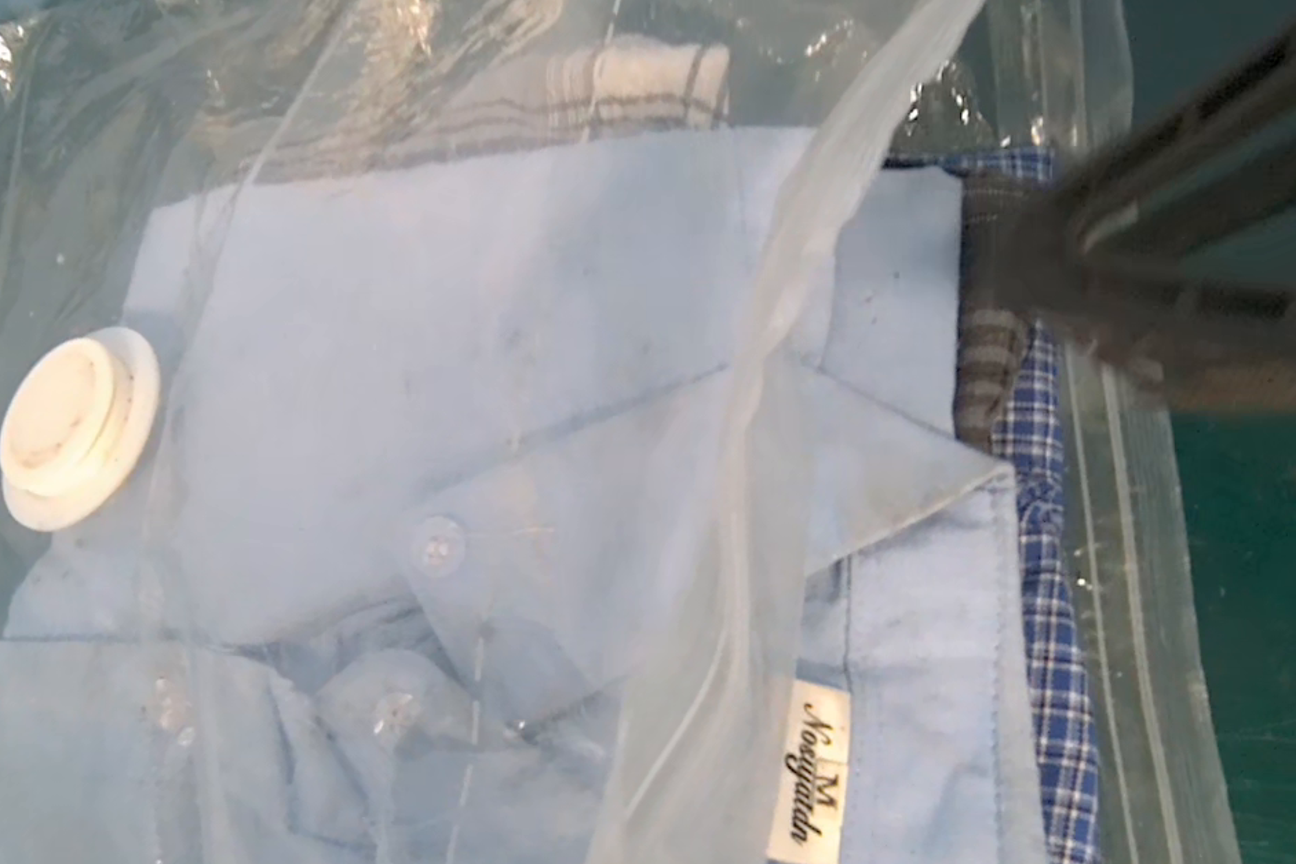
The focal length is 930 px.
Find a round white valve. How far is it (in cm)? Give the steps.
Location: (79, 437)
Opposite edges: (28, 526), (127, 328)
Size in pixels = √((127 − 28)² + (526 − 328)²) = 221 px
Real size ≈ 5.3 cm
Distance = focal length × real size ÷ size in pixels = 930 × 5.3 ÷ 221 = 22.3 cm
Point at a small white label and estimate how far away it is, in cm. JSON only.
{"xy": [813, 779], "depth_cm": 17.3}
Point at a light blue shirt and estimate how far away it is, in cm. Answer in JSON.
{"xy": [521, 375], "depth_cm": 20.3}
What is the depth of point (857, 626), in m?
0.182
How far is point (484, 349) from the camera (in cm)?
20.8
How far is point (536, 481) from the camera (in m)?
0.191
